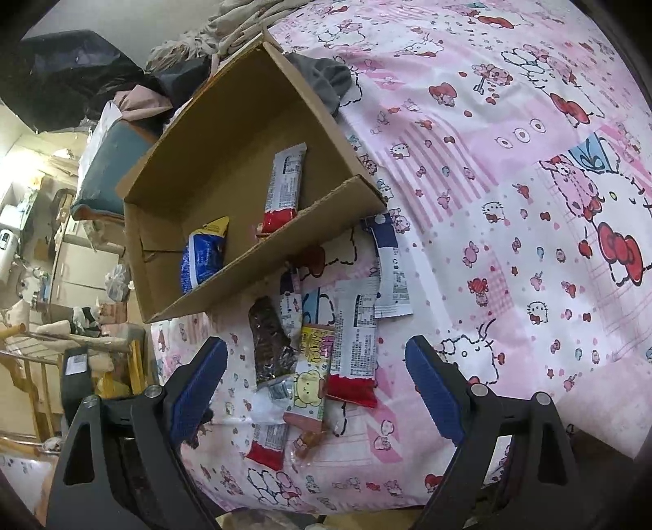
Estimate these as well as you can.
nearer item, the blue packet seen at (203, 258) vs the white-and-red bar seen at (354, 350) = the white-and-red bar
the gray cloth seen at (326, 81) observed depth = 9.5 inches
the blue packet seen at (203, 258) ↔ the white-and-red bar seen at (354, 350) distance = 8.1 inches
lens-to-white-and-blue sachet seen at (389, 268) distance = 7.2 inches
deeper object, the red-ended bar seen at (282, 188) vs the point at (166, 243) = the point at (166, 243)
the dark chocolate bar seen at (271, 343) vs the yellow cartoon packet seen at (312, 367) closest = the yellow cartoon packet
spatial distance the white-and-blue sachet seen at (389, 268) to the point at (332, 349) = 3.2 inches
